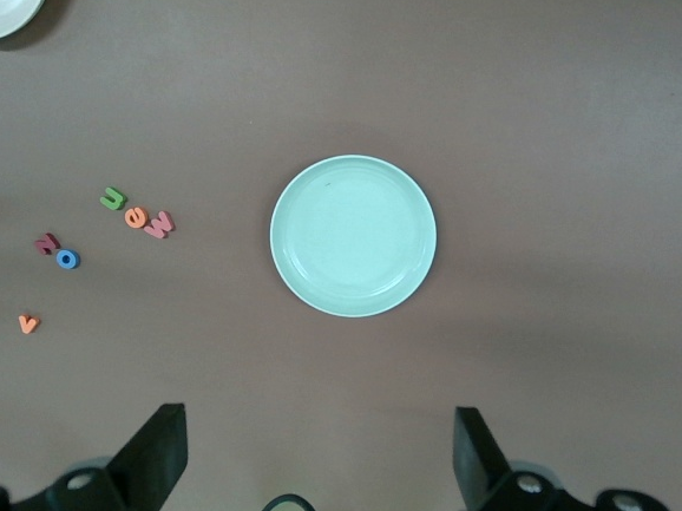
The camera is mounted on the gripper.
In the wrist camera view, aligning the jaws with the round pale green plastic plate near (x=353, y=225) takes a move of 13mm to the right and 44mm up.
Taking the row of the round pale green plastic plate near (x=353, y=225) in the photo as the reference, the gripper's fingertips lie below it.
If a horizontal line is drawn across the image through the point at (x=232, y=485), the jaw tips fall above it.
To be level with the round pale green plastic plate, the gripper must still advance 408mm.
